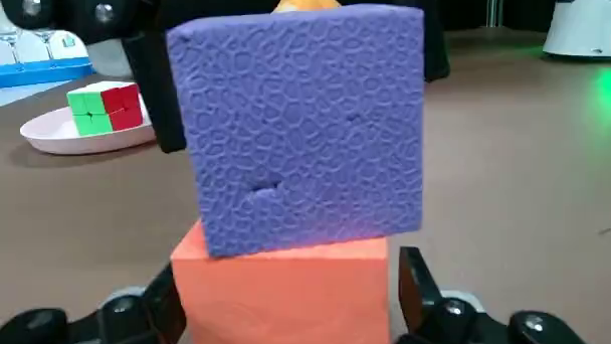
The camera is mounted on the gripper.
[INFO] Image up/down needed from the tool axis for the purple foam block near (300,125): up
[INFO] the orange foam block near (286,294) distance from viewpoint: 0.11 m
